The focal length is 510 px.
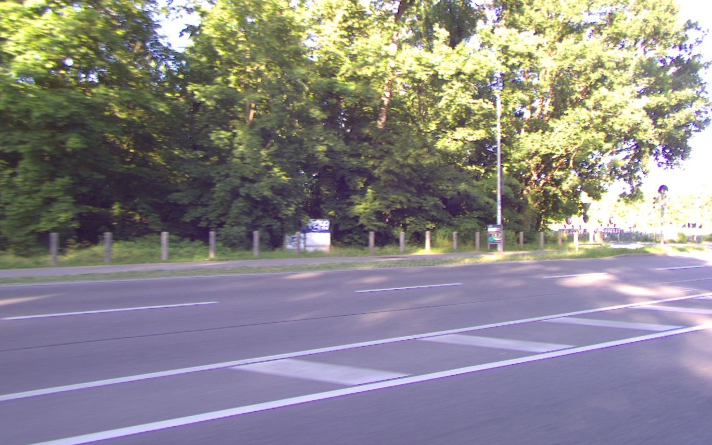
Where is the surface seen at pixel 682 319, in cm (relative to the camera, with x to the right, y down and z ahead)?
(480, 138, 816)

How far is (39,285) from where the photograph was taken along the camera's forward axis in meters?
8.52

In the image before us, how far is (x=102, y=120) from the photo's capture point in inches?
617

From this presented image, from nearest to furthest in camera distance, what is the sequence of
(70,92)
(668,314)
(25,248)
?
(668,314)
(70,92)
(25,248)

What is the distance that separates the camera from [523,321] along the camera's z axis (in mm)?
7448

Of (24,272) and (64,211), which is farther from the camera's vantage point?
(64,211)

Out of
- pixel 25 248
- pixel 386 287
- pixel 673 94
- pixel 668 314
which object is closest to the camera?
pixel 668 314

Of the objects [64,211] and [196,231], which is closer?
[64,211]

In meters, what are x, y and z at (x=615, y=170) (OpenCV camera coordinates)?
(15.26, -2.98, 32.10)

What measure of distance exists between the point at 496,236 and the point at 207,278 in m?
17.7

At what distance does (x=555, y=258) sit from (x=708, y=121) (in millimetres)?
16942

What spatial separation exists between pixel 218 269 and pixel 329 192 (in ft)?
40.3

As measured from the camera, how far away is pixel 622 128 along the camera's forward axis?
27069 millimetres

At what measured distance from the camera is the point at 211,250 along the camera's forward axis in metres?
16.7

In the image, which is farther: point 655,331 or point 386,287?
point 386,287

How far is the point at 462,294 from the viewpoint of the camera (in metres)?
9.61

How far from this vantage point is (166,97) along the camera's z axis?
18.6 m

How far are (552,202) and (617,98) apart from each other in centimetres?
1170

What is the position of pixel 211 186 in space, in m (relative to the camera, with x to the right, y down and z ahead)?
(-6.13, -1.47, 21.07)

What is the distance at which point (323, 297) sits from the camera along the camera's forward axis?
28.1 feet

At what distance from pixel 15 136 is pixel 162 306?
38.5ft

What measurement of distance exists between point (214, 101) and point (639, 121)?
18.7m

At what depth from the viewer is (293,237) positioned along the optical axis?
21013mm
